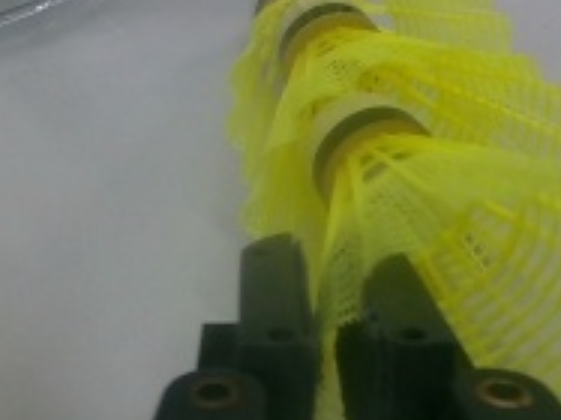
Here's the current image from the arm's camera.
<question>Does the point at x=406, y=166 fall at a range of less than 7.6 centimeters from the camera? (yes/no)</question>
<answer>no</answer>
